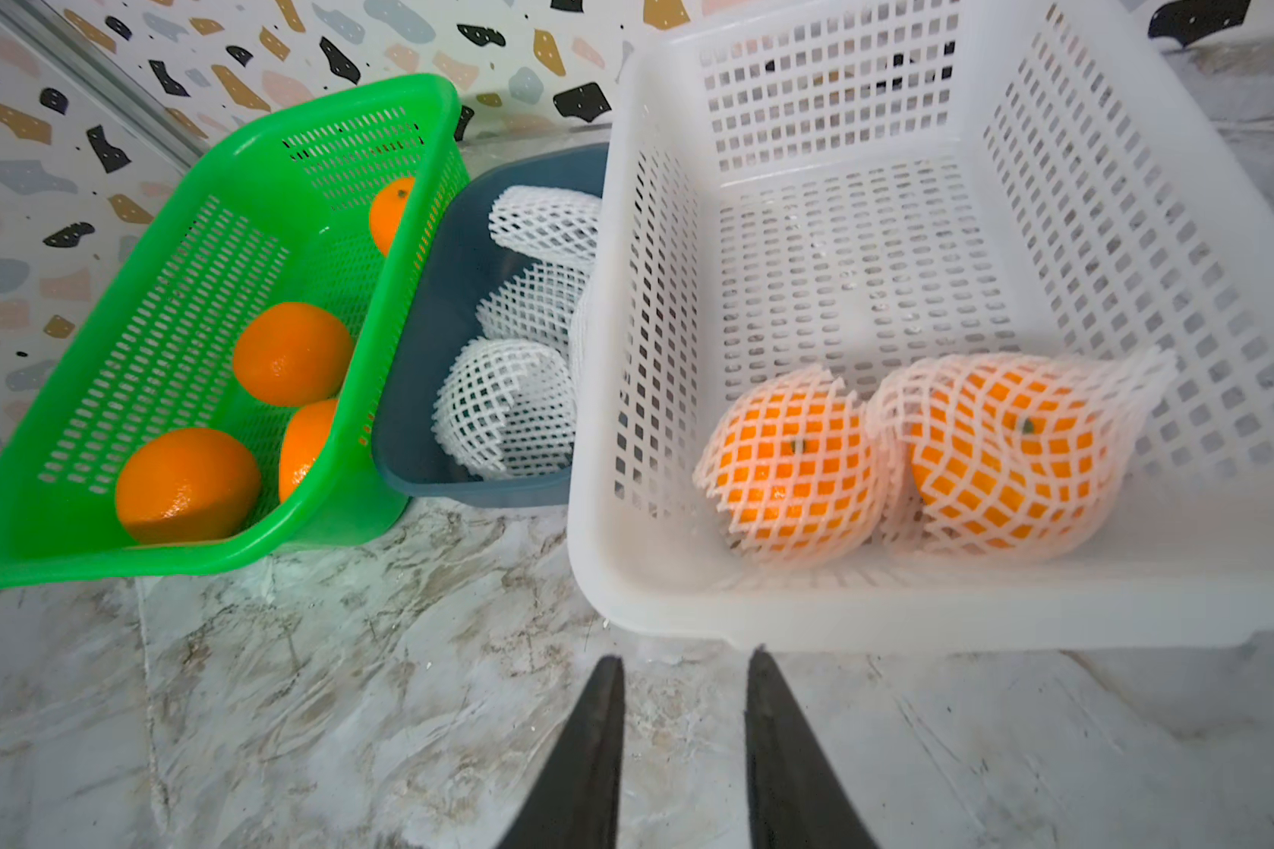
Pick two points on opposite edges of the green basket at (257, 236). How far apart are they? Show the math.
Real size ≈ 34.4 cm
Opposite edges: (142, 574), (453, 89)
Size in the image = sqrt((453 - 142)^2 + (574 - 89)^2) = 576 px
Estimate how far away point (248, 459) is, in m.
0.363
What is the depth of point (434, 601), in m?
0.313
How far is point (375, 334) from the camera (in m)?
0.289
